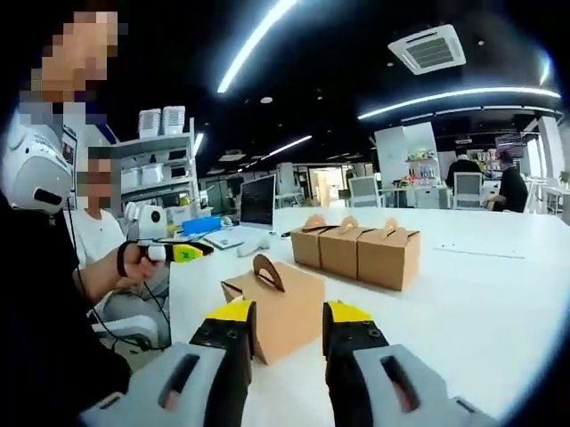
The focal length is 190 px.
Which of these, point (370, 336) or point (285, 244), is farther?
point (285, 244)

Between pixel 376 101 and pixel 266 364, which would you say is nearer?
pixel 266 364

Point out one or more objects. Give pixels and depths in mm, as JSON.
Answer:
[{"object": "lone box", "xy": [280, 304], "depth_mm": 171}, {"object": "monitor", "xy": [258, 201], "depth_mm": 901}, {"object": "table", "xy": [200, 307], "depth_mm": 293}]

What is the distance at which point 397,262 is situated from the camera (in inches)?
10.16

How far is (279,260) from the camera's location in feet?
1.668

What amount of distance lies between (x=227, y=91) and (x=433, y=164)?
3871 millimetres

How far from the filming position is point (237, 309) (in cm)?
9.0

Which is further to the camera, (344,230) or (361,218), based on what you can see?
(361,218)

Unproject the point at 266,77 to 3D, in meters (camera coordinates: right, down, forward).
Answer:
(-0.327, -2.010, 2.201)

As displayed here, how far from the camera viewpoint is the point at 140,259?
0.833ft

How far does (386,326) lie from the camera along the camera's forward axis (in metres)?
0.191

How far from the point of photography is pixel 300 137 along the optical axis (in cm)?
490.8

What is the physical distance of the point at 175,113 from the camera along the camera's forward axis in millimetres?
1810

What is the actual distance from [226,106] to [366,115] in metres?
2.909

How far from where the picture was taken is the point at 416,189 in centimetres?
245.1

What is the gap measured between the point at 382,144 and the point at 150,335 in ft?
19.039

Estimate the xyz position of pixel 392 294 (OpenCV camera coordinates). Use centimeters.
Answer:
(17.2, 13.2, 25.9)

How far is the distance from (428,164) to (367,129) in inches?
92.76
